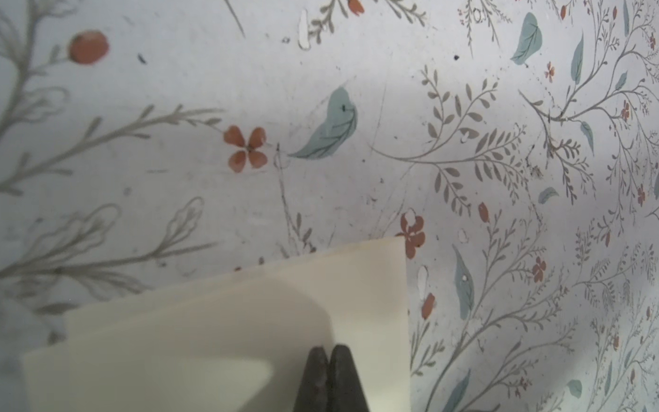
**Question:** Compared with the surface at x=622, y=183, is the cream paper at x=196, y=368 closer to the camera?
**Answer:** Yep

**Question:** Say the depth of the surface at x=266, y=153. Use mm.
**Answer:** Approximately 88 mm

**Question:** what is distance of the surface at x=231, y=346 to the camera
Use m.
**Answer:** Approximately 0.086 m

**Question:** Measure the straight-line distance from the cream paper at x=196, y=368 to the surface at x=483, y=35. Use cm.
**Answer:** Approximately 16.1 cm

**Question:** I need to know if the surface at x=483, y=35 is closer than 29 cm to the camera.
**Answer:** Yep

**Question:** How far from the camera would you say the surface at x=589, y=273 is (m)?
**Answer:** Approximately 0.217 m

